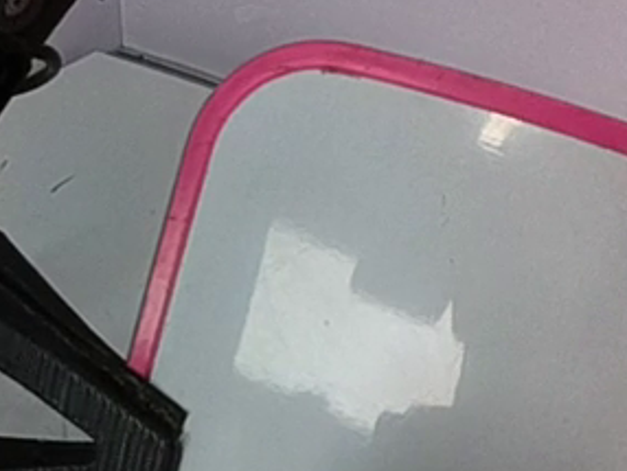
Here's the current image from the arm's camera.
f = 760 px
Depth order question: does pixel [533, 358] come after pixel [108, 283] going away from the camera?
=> no
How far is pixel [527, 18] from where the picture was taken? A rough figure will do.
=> 54 cm
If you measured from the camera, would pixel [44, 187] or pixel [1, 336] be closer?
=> pixel [1, 336]
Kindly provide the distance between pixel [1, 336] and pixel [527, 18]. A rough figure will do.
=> 49 cm
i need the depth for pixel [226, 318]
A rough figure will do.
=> 13 cm
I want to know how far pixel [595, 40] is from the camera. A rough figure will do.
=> 51 cm
